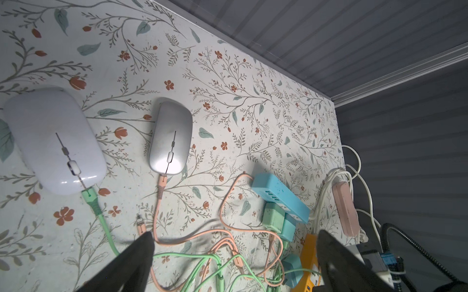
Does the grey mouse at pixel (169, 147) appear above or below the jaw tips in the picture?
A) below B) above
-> B) above
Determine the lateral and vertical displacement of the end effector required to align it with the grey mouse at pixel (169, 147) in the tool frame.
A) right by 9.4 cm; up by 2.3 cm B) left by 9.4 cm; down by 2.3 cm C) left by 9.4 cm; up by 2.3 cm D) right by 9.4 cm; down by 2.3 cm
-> B) left by 9.4 cm; down by 2.3 cm
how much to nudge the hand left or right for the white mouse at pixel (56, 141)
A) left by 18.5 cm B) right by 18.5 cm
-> A) left by 18.5 cm
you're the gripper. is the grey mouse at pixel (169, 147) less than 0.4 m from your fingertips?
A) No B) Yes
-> B) Yes
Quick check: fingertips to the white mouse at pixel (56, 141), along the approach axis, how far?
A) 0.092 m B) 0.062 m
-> A) 0.092 m
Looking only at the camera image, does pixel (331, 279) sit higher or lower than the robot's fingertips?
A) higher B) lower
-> B) lower
